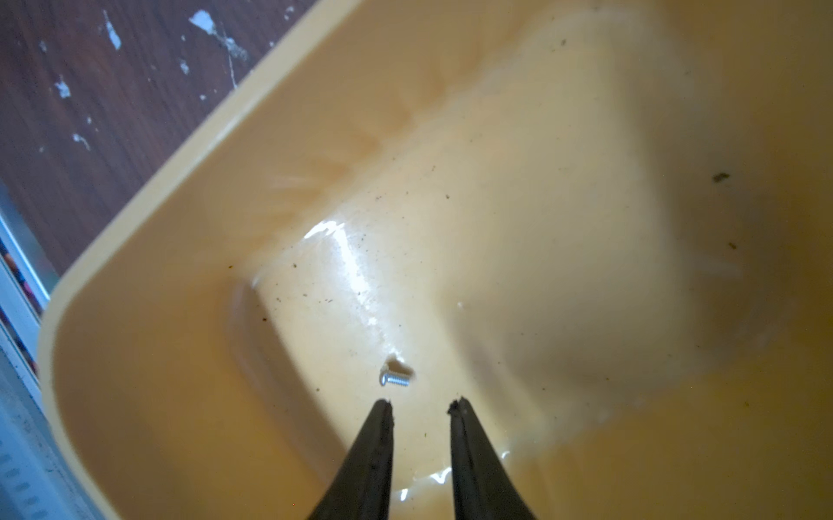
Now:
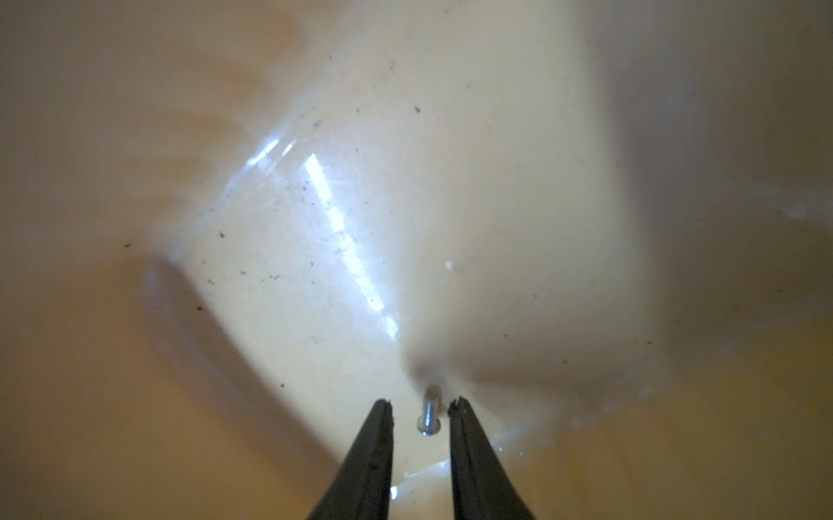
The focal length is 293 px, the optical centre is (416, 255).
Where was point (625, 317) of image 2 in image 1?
[588, 356]
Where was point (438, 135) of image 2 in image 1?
[460, 214]
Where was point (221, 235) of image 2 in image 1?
[294, 266]
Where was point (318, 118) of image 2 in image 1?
[379, 195]
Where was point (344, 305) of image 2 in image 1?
[378, 327]
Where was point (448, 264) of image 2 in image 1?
[459, 304]
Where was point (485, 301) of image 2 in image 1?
[485, 334]
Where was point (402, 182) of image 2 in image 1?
[432, 242]
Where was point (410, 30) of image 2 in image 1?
[447, 149]
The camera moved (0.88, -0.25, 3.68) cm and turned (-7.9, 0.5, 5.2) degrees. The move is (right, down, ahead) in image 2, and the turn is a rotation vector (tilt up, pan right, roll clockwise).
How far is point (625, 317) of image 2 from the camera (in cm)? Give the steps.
Same point in image 1: (588, 356)
Lens distortion: small
With the camera's turn undone = (588, 356) rotated by (7.9, -0.5, -5.2) degrees = (585, 297)
Disparity in x = 585 - 625 = -40 px
Pixels from centre = 585 - 416 = 169 px
Depth = (focal length * move right - pixels from centre * move ahead) / disparity = (293 * 0.88 - 169 * 3.68) / (-40) = (257.84 - 621.92) / (-40) = -364.08 / (-40) = 9.1 cm
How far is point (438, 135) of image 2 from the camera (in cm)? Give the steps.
Same point in image 1: (460, 214)
Lens distortion: small, but non-square pixels can throw off triangulation
Depth: about 8.3 cm
